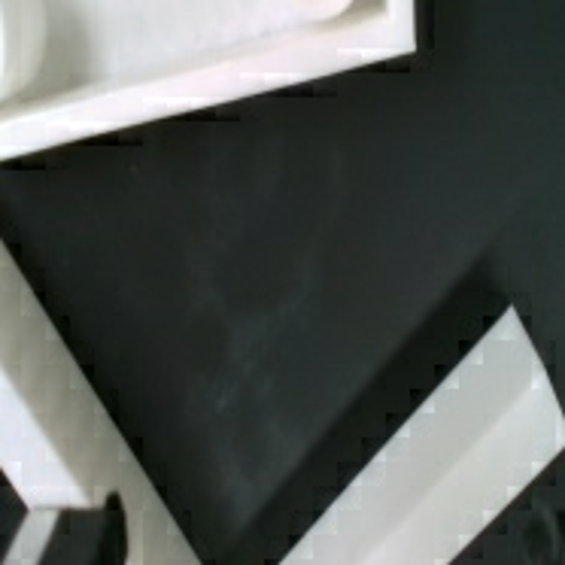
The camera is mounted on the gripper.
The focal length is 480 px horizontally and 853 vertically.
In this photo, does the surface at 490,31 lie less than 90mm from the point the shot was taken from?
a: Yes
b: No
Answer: b: No
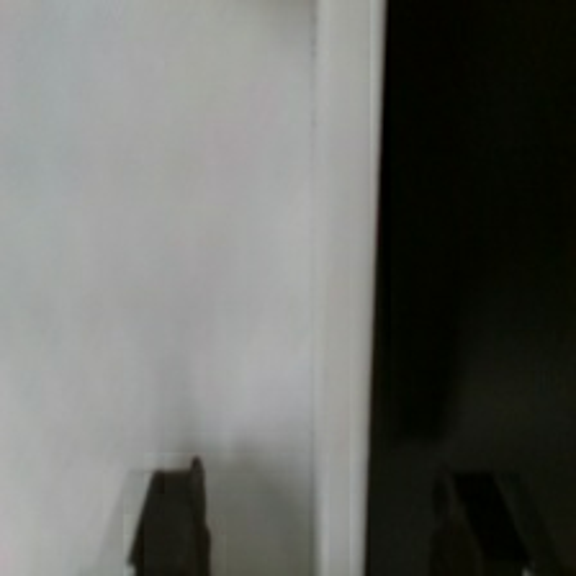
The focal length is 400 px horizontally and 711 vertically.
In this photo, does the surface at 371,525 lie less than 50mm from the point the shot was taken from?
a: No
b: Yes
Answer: a: No
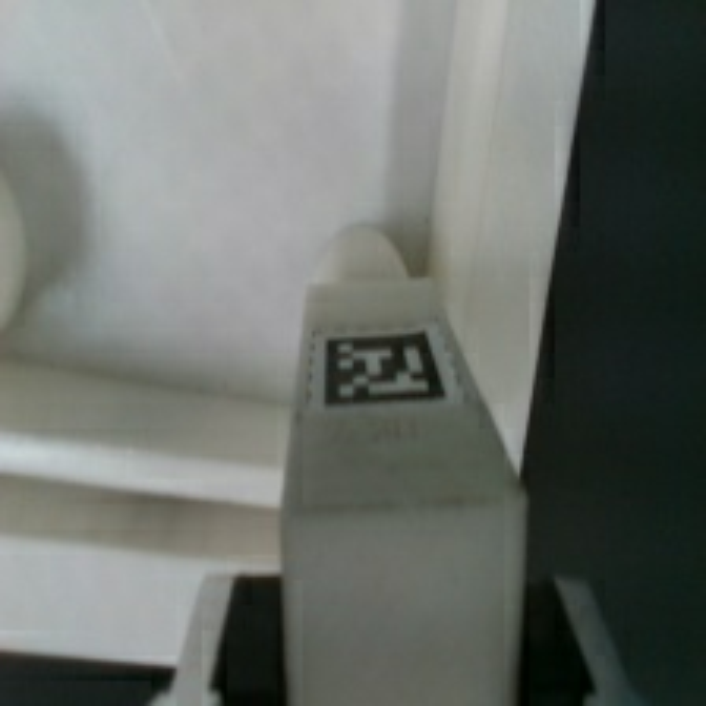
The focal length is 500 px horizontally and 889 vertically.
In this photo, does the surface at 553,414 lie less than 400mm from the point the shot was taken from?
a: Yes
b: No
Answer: a: Yes
